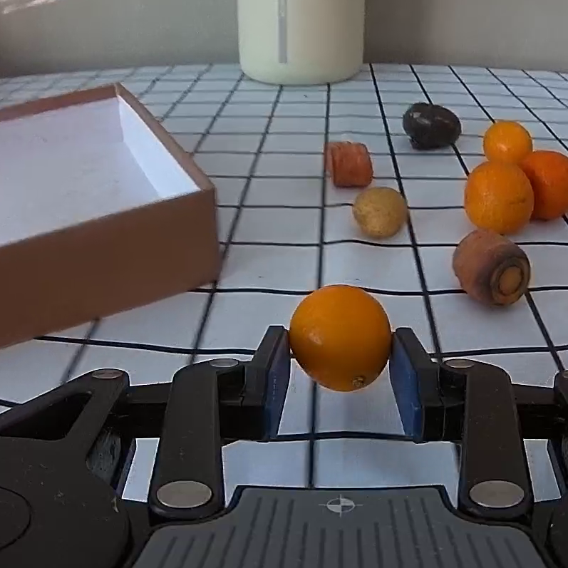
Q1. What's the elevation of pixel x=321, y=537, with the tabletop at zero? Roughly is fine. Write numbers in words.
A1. eighty-five millimetres

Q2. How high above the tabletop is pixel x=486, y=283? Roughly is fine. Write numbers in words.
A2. fifteen millimetres

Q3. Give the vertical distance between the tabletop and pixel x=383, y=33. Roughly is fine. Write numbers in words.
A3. thirty-one millimetres

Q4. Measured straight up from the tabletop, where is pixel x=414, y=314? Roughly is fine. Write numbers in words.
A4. zero millimetres

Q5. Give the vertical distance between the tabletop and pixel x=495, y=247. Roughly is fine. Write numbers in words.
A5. twenty-seven millimetres

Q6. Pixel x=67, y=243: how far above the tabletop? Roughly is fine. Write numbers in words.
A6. forty-one millimetres

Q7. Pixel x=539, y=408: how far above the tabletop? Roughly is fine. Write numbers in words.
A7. sixty-nine millimetres

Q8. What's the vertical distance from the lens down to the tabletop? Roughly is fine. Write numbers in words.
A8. one hundred forty-three millimetres

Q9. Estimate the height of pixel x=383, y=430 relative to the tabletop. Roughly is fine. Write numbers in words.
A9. zero millimetres

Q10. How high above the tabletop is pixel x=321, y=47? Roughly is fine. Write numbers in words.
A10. thirty-nine millimetres

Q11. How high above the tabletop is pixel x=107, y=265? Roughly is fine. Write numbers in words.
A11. twenty-six millimetres

